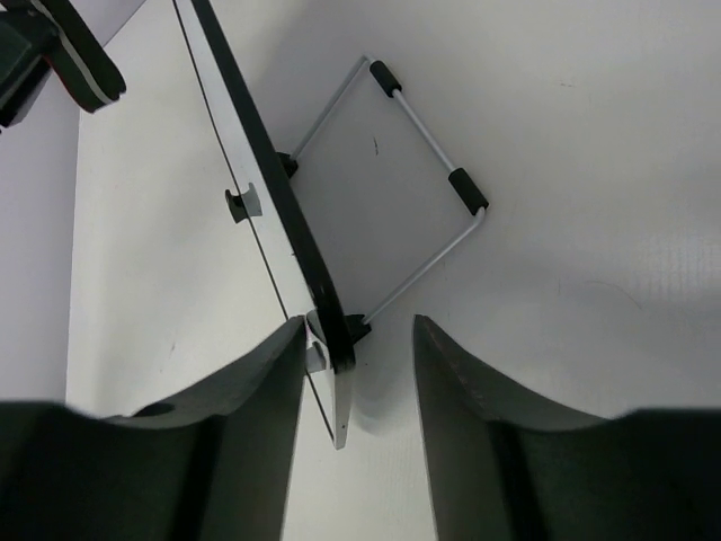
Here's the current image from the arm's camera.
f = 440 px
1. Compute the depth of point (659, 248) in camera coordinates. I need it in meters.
0.176 m.
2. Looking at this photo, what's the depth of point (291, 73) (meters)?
0.359 m.
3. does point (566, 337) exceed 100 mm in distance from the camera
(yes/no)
Yes.
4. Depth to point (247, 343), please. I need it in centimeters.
39.0 cm.
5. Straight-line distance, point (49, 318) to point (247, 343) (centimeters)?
71.9 cm.
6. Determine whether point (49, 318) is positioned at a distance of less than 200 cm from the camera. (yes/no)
Yes.
